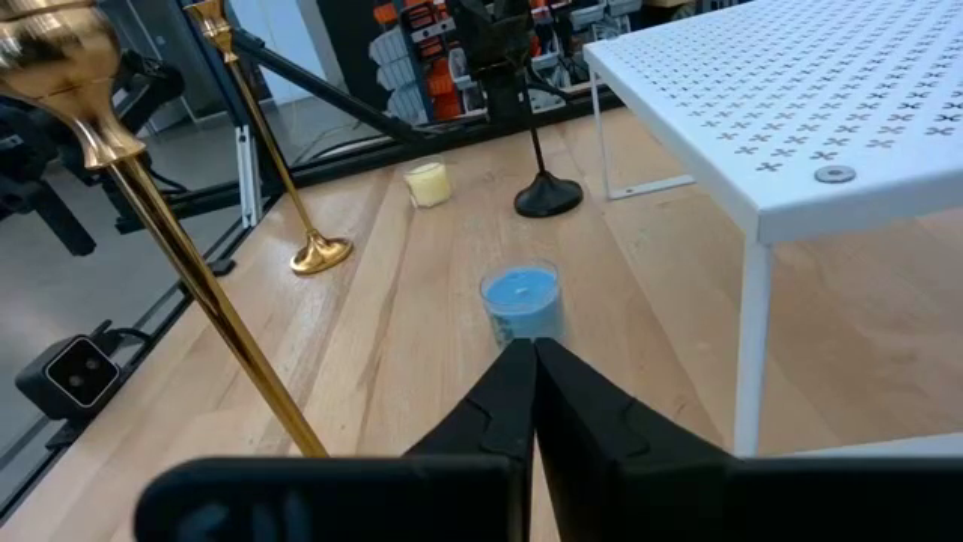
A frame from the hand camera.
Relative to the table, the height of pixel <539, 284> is 3.6 centimetres.
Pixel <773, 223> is 13.2 centimetres above the table.
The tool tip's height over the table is 13.6 centimetres.
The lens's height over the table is 21.0 centimetres.
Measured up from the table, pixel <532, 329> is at 2.3 centimetres.
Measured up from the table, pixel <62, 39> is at 22.2 centimetres.
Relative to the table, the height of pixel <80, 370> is 3.4 centimetres.
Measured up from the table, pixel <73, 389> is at 2.8 centimetres.
